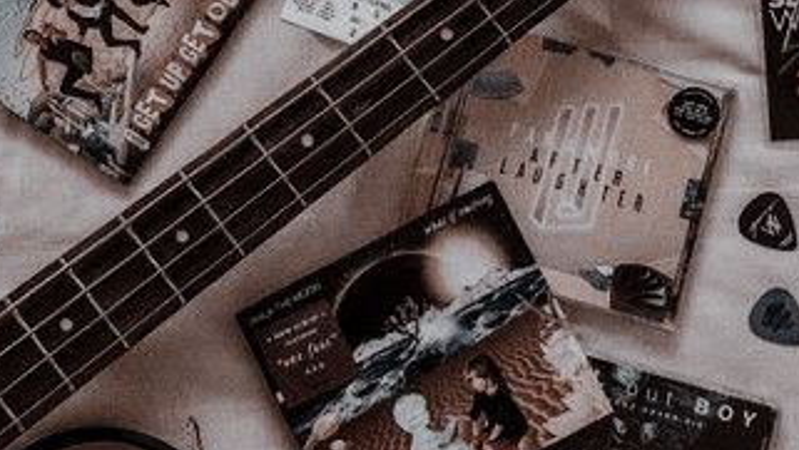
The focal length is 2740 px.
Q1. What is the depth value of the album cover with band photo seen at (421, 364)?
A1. 1.31 metres.

